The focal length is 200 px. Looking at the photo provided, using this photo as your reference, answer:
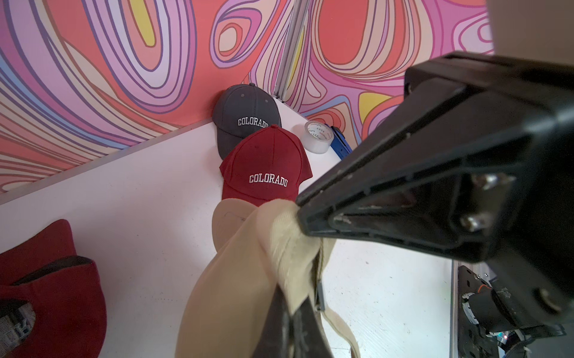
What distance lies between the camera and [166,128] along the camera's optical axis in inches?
20.22

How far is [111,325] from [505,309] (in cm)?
63.0

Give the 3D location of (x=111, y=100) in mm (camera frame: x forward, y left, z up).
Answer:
(386, 341, 137)

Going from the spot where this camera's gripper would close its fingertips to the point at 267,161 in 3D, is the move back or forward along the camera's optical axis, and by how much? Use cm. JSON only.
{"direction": "forward", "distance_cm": 29.8}

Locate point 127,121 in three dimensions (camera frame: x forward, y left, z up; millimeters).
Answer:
(430, 344, 110)

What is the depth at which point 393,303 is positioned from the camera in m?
0.39

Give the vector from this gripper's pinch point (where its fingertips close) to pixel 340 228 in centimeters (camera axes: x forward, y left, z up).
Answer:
(0.0, -2.5, 2.7)

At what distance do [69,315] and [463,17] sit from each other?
830mm

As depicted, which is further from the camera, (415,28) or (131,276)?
(415,28)

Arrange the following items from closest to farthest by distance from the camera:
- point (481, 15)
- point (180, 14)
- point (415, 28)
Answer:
point (180, 14) < point (481, 15) < point (415, 28)

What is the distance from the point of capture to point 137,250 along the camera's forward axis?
32.0cm

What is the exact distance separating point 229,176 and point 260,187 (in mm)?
77

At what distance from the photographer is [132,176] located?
0.40 meters

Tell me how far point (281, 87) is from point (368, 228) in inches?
32.25

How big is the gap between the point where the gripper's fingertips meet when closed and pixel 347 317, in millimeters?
325

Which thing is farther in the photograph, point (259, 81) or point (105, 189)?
point (259, 81)

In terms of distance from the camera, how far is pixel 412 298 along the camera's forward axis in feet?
1.32

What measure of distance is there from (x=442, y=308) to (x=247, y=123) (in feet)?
1.88

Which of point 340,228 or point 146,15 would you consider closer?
point 340,228

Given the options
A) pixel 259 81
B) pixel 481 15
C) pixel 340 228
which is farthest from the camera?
pixel 259 81

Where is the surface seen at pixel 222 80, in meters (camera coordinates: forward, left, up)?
(0.576, 0.187, 0.258)

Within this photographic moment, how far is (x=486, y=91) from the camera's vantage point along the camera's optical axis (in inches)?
2.91

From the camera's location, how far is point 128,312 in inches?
10.65

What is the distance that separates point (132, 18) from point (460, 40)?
69.1 cm

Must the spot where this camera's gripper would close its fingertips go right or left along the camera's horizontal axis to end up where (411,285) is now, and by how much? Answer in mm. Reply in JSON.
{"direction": "right", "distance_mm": 260}

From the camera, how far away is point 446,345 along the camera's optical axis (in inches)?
14.38

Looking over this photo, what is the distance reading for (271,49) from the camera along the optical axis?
2.193ft
